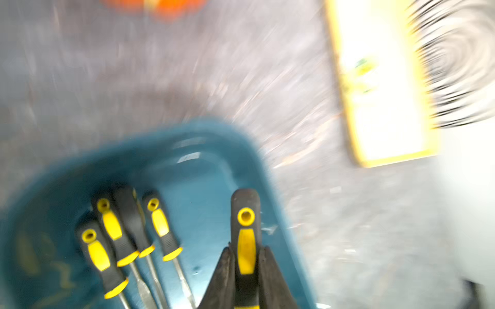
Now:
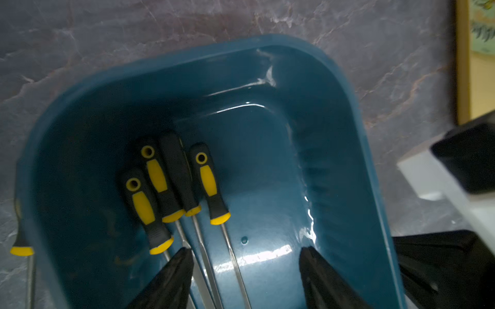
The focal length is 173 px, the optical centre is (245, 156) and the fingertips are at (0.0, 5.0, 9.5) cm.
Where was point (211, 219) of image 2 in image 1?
[163, 256]
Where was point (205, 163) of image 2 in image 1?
[157, 208]
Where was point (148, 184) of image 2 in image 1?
[103, 234]
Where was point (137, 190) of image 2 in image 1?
[92, 240]
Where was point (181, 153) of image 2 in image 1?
[134, 202]
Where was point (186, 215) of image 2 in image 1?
[140, 255]
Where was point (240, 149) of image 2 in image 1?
[189, 191]
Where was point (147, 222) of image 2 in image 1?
[102, 268]
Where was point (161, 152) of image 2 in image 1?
[116, 204]
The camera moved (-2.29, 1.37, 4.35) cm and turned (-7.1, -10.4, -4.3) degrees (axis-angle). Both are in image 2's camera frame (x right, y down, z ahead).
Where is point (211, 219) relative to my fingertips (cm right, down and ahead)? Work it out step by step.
In image 1: (163, 256)
Lens distortion: small
Without the rotation = (163, 256) rotated by (7.1, 10.4, 4.3) degrees = (197, 219)
Parallax in x = 197 − 211 = -14 px
Pixels from centre = 197 − 245 = -48 px
Depth = (focal length × move right − pixels from centre × move ahead) ÷ parallax = (173 × (-2.29) − (-48) × 4.35) ÷ (-14) = (-396.17 − (-208.8)) ÷ (-14) = -187.37 ÷ (-14) = 13.4 cm
Right of the camera ≈ -2.7 cm
Down from the camera ≈ 4.6 cm
From the fingertips = (right, down, depth) − fingertips = (-2.7, 4.6, 13.4) − (0.0, 5.0, 9.5) = (-2.7, -0.4, 3.9) cm
Between the fingers? no
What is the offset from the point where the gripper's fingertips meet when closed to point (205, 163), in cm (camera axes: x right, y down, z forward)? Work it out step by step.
In image 1: (157, 208)
Lens distortion: small, but non-square pixels can throw off triangulation
Depth ≈ 13.0 cm
Right of the camera = (x − centre x) × depth ÷ focal length = (205 − 245) × 13.0 ÷ 173 = -3.0 cm
Down from the camera = (y − centre y) × depth ÷ focal length = (163 − 156) × 13.0 ÷ 173 = 0.5 cm
From the fingertips = (right, down, depth) − fingertips = (-3.0, 0.5, 13.0) − (0.0, 5.0, 9.5) = (-3.0, -4.5, 3.5) cm
Between the fingers? no
